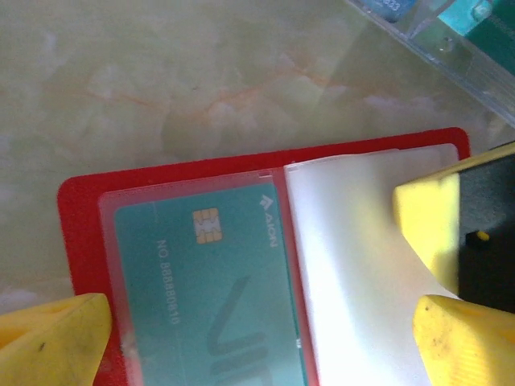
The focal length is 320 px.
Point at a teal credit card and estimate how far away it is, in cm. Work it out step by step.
Location: (206, 277)
Opposite edges: (130, 308), (290, 282)
Apparent size = sqrt((290 - 130)^2 + (308 - 282)^2) = 162 px
Actual size: about 5.3 cm
Distance from the camera = focal length * actual size / apparent size = 320 * 5.3 / 162 = 10.5 cm
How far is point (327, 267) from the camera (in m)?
0.11
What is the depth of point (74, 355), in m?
0.08
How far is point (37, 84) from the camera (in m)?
0.10
